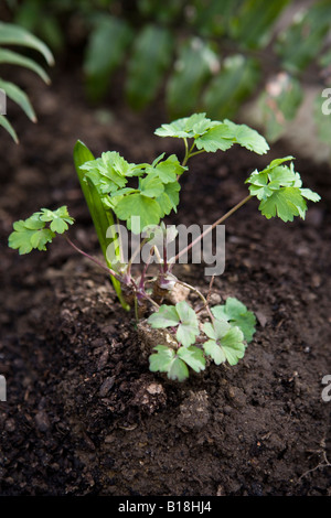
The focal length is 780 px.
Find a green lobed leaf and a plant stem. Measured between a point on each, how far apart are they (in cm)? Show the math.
Green lobed leaf: at (280, 191), depth ≈ 43.4 cm
Plant stem: at (210, 229), depth ≈ 46.2 cm
Difference in the image plane ≈ 4.3 cm
Depth difference = 46.2 − 43.4 = 2.8 cm
Distance = √(difference in the image plane² + depth difference²) = √(4.3² + 2.8²) = 5.1 cm
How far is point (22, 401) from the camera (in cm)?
49.0
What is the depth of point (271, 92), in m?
0.633
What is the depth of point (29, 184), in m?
0.671
